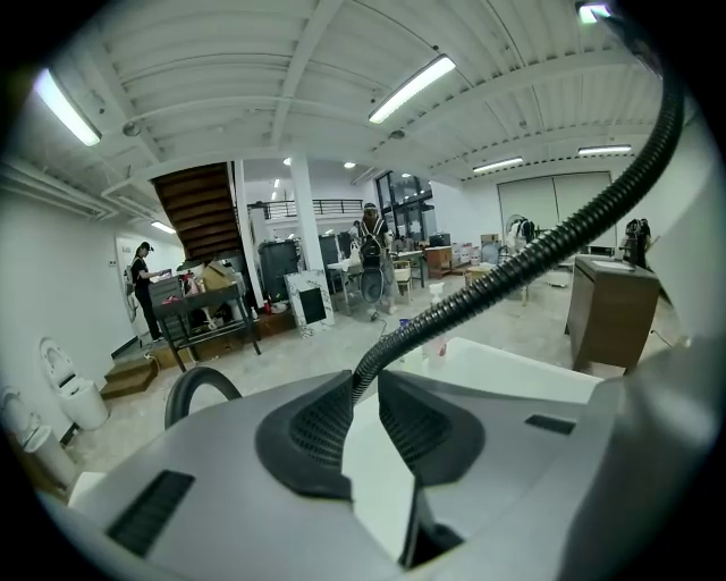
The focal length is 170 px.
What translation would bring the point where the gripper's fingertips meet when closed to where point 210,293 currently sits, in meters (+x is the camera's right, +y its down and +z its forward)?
(-1.557, -0.026, 1.289)

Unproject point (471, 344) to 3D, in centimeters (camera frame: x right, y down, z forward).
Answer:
(39.4, 19.6, 54.8)

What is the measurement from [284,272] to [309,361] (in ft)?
4.81

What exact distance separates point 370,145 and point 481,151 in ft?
8.08

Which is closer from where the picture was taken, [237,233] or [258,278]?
[258,278]

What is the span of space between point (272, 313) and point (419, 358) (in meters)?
2.33

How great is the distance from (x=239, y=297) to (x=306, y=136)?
8.272 ft

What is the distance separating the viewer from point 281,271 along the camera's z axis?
2.43 m

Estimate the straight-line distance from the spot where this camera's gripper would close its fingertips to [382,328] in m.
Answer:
1.96

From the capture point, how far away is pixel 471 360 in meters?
0.52

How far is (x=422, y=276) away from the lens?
136.64 inches

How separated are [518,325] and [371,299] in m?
1.80

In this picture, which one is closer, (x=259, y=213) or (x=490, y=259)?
(x=259, y=213)

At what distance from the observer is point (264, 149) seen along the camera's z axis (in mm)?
1795

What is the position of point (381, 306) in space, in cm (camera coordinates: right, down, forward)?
(28.8, 25.5, 263.3)

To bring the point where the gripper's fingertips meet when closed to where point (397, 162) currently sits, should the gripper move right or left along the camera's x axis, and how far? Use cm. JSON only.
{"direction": "right", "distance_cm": 73.5}

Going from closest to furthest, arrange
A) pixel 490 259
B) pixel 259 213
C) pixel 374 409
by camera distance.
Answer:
1. pixel 374 409
2. pixel 259 213
3. pixel 490 259

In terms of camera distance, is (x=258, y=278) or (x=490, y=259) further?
(x=490, y=259)

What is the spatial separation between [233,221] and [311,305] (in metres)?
2.67

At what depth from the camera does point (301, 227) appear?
2319mm

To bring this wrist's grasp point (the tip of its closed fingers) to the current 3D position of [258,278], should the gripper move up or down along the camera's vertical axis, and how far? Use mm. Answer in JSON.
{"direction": "up", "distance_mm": 232}

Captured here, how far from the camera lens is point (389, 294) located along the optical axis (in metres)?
2.34

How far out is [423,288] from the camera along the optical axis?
3393 millimetres

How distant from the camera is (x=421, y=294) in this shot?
3.07 metres

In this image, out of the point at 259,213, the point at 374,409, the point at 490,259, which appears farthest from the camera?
the point at 490,259

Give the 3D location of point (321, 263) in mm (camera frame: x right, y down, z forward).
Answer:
(-616, -398, 2480)

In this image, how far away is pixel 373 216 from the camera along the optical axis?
2025 millimetres
